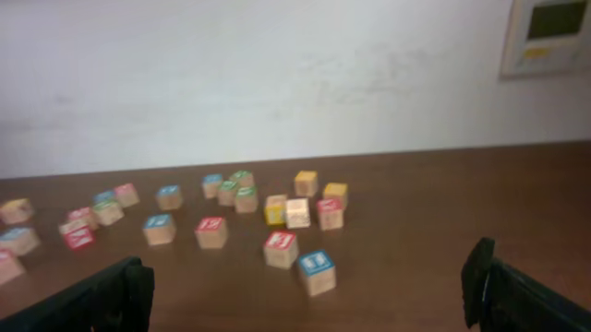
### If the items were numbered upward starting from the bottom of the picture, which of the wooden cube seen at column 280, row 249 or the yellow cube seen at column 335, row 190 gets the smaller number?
the wooden cube

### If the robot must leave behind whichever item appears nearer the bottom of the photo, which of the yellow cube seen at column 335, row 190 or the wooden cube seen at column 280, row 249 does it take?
the yellow cube

